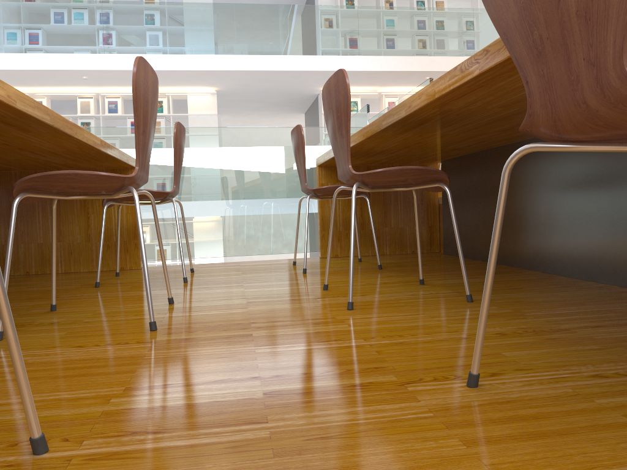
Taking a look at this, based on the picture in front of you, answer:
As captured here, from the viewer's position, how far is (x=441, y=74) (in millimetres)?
8380

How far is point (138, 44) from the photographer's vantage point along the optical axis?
25.0ft

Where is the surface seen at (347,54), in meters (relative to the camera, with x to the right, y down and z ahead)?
(0.50, -2.68, 8.07)

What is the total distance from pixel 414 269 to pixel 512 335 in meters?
1.33

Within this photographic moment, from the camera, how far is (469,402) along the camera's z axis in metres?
0.78

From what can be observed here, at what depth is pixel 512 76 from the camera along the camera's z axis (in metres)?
1.17

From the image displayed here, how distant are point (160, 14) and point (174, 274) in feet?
20.2

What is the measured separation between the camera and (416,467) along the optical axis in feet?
1.94

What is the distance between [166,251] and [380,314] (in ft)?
6.50

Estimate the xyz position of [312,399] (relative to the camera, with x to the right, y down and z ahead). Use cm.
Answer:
(0, 25, 82)

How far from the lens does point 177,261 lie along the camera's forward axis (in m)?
8.91

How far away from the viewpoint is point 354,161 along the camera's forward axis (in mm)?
3074

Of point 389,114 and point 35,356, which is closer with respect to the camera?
point 35,356

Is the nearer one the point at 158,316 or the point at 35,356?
the point at 35,356

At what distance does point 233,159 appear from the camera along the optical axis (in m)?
3.21

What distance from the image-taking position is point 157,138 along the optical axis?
3.11m

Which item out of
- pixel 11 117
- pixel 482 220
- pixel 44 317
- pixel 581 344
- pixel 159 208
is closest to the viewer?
pixel 581 344

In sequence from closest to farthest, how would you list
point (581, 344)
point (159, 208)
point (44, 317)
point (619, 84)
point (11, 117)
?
point (619, 84), point (581, 344), point (11, 117), point (44, 317), point (159, 208)

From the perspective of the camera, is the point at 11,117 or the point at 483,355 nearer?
the point at 483,355

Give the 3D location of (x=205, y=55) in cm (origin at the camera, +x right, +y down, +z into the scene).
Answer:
(-152, -253, 765)

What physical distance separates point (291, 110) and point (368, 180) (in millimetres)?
9587

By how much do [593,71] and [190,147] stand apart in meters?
2.78

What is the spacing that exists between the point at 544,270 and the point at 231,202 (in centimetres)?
178
